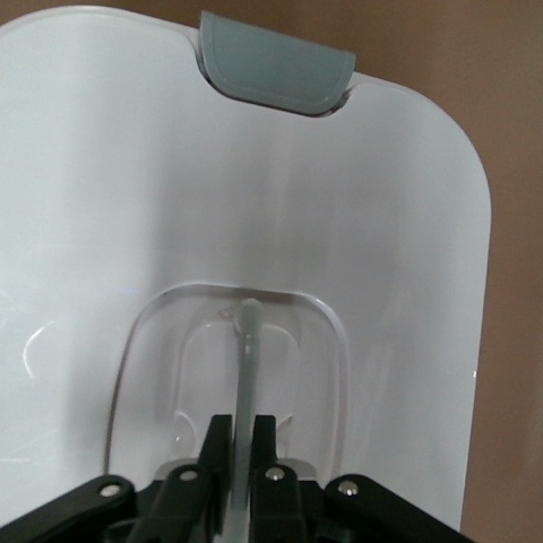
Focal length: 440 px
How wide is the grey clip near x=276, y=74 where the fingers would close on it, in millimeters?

approximately 32 mm

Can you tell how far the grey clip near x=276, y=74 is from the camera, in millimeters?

approximately 196 mm

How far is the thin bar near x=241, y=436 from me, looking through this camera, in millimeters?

approximately 148 mm

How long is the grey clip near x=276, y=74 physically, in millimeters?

approximately 69 mm

